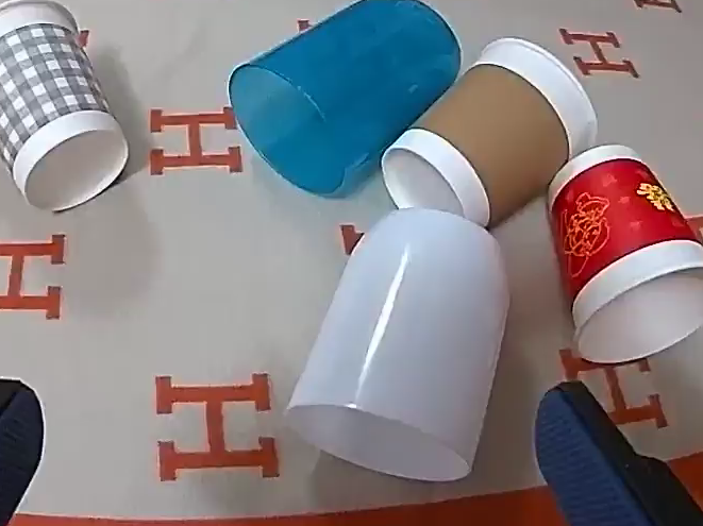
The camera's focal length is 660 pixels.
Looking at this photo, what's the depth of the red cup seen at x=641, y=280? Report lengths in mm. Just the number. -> 213
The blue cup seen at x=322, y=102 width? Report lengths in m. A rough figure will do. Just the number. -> 0.06
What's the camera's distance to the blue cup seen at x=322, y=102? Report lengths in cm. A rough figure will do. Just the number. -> 27
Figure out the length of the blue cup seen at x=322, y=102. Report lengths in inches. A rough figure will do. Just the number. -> 4
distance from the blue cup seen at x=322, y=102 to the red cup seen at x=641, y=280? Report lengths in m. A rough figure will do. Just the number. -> 0.15
